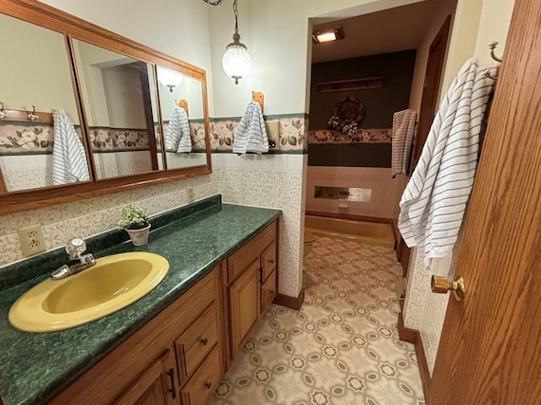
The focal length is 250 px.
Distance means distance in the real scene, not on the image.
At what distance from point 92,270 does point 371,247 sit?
9.59 feet

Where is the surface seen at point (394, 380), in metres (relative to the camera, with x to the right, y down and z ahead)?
(0.70, 1.02, 1.44)

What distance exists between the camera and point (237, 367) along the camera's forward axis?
4.90 feet

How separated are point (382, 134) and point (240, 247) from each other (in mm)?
2953

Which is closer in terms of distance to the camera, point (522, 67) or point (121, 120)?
point (522, 67)

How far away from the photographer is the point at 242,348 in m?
1.51

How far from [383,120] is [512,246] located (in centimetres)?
329

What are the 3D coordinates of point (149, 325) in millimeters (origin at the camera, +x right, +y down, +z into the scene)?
(-381, 388, 754)

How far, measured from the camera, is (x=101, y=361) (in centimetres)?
62

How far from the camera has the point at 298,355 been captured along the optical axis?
159cm

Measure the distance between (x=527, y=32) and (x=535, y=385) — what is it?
663 millimetres

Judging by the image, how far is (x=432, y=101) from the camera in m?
2.07

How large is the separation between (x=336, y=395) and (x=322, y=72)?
3635 millimetres

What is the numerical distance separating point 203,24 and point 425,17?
195 cm

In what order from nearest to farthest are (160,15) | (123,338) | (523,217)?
(523,217) < (123,338) < (160,15)

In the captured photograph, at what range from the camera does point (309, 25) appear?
155 centimetres

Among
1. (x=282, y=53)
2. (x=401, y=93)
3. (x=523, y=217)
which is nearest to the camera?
(x=523, y=217)

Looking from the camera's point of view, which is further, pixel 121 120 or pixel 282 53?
pixel 282 53

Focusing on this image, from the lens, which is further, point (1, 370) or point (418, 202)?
point (418, 202)

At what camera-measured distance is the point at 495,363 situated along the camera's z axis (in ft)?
1.77

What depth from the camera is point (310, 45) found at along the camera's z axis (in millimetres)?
1609

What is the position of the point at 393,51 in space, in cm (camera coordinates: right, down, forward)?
(149, -184, 321)

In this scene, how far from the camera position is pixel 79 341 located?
601mm
